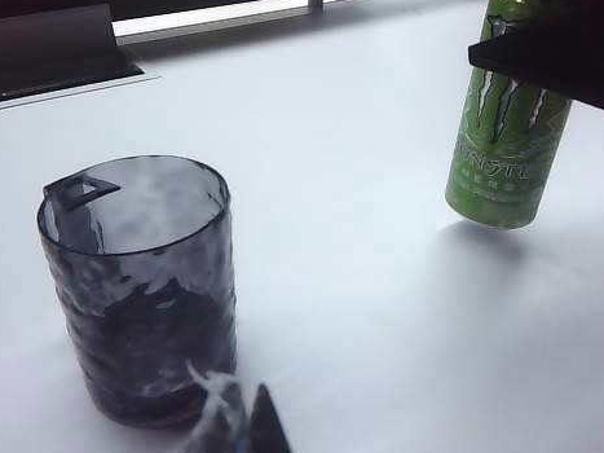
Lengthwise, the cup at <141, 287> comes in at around 0.12 m.
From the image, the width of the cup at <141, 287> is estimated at 0.07 m.
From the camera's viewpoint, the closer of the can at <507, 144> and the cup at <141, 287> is the cup.
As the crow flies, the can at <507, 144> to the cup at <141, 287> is 0.21 m.
